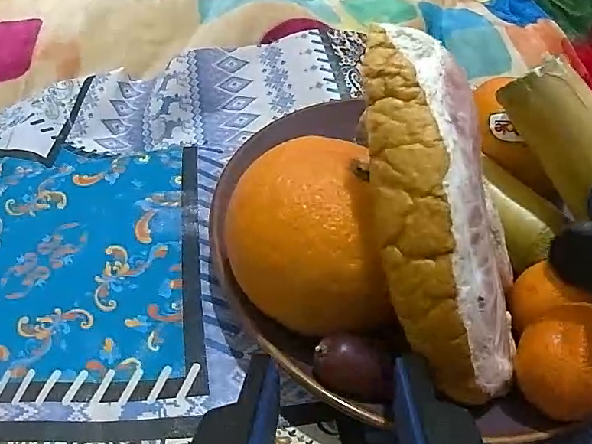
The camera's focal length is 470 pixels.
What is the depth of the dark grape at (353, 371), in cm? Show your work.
Physical span ≈ 1.9 cm
Endpoints: (348, 399), (361, 336)
Span in pixels = √((361 − 348)² + (399 − 336)²) = 64 px
Depth = focal length × physical span ÷ span in pixels = 470 × 1.9 ÷ 64 = 14.0 cm
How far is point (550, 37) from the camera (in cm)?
52.5
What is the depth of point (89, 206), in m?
0.19
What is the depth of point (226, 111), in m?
0.35
